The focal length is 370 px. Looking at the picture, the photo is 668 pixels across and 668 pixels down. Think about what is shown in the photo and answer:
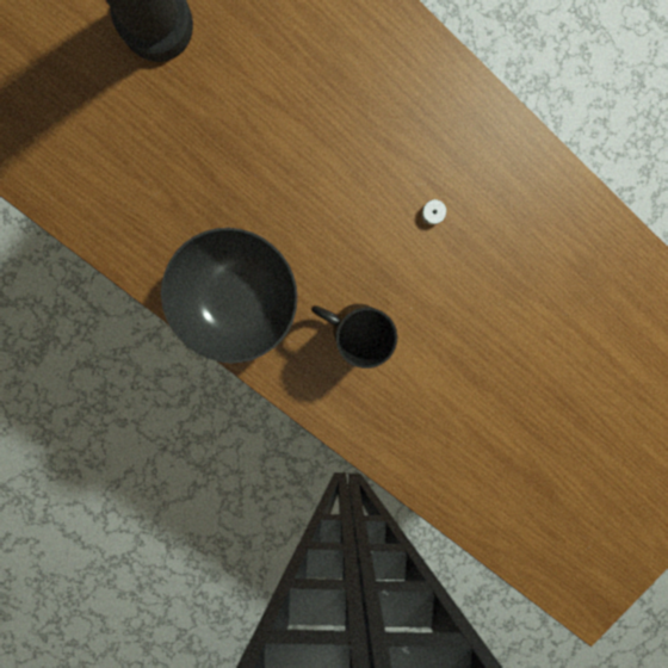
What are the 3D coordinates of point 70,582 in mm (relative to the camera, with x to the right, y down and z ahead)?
(-1090, 1030, 1524)

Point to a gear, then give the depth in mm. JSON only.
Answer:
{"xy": [437, 209], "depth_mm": 480}

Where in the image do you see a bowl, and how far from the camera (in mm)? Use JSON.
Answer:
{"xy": [229, 295], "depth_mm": 491}

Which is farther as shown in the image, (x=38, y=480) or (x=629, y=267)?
(x=38, y=480)

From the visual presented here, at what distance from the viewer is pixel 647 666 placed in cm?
171.4

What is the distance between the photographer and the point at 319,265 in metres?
0.496

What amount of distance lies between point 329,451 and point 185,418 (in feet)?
1.937

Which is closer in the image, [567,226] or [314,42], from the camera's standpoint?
[314,42]

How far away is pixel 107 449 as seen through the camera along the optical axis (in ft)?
4.776

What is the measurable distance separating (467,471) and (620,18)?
1772mm

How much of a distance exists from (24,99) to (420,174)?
1.647 ft

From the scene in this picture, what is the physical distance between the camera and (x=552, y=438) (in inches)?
21.46

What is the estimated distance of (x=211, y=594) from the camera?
156.1 centimetres

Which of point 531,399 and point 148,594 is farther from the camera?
point 148,594

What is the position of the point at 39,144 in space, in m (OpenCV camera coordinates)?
(-0.368, -0.236, 0.460)

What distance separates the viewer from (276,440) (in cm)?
148.4

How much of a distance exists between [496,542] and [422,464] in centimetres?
17.5

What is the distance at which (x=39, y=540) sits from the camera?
149.3cm

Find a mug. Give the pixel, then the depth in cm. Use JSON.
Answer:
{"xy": [362, 334], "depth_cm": 50.7}

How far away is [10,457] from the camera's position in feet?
4.731
